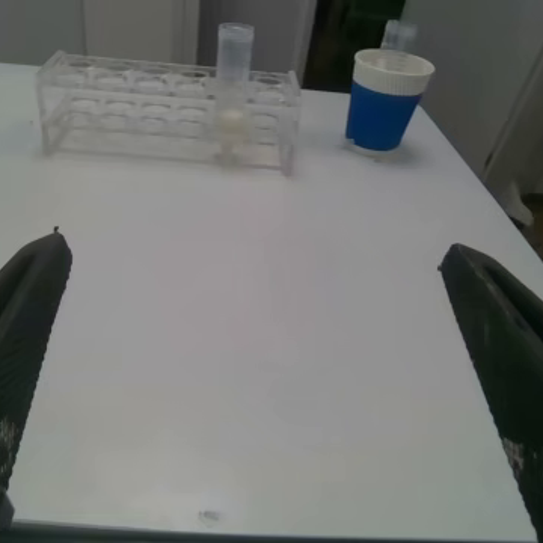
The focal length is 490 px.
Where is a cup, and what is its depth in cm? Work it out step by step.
Position in the image: (391, 73)
Edges: (383, 151), (396, 50)
Size in pixels = √((396 − 383)² + (151 − 50)²) = 102 px
Real size ≈ 10.0 cm
Depth = focal length × real size / size in pixels = 490 × 10.0 / 102 = 48.0 cm
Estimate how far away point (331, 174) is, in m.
0.480
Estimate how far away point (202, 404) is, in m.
0.267
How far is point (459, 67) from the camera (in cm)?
144.1
